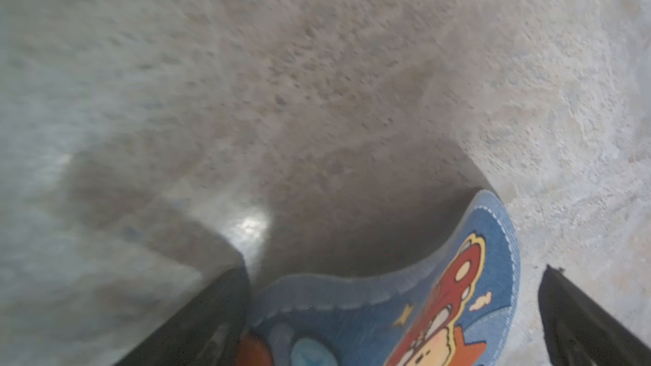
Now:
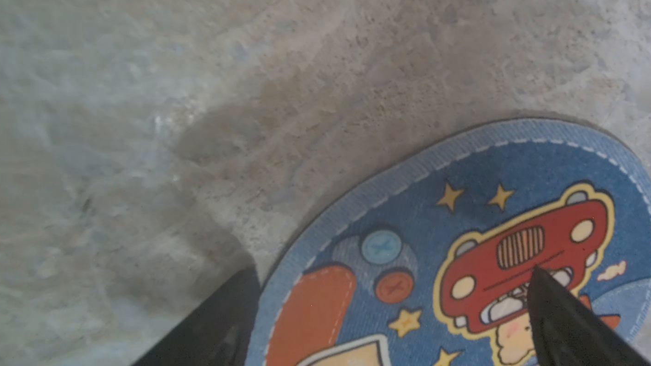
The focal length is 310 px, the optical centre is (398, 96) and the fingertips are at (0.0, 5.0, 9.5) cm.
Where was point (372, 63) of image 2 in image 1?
[268, 217]
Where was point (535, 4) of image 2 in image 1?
[407, 147]
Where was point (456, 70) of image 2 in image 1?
[345, 206]
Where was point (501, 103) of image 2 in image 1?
[385, 223]
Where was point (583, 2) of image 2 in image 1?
[444, 139]
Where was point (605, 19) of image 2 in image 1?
[463, 148]
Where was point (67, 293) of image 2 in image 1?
out of view
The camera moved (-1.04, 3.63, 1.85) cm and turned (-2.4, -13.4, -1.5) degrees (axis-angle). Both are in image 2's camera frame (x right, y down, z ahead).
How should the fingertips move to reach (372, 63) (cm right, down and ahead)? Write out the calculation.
Match in image 1: (268, 217)
Lens distortion: small, but non-square pixels can throw off triangulation
Depth by eye ≈ 8.0 cm
Right of the camera = (x - centre x) · depth / focal length = (372 - 398) · 8.0 / 310 = -0.7 cm
Down from the camera = (y - centre y) · depth / focal length = (63 - 96) · 8.0 / 310 = -0.9 cm
Offset = (right, down, depth) - fingertips = (-0.7, -0.9, 8.0) - (0.0, 5.0, 9.5) = (-0.7, -5.9, -1.5) cm
Between the fingers? no
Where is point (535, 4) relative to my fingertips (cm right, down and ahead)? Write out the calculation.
Match in image 1: (407, 147)
Lens distortion: small
With the camera's turn undone = (407, 147) rotated by (2.4, 13.4, 1.5) degrees = (480, 136)
Shift in y = 136 - 4 = 132 px
Pixels from centre = 136 - 96 = 40 px
Depth = (focal length · move down - pixels from centre · move ahead) / shift = (310 · 3.63 - 40 · 1.85) / 132 = (1125.3 - 74) / 132 = 1051.3 / 132 = 8.0 cm
Right of the camera ≈ 3.6 cm
Down from the camera ≈ -2.2 cm
Offset = (right, down, depth) - fingertips = (3.6, -2.2, 8.0) - (0.0, 5.0, 9.5) = (3.6, -7.2, -1.5) cm
Between the fingers? no
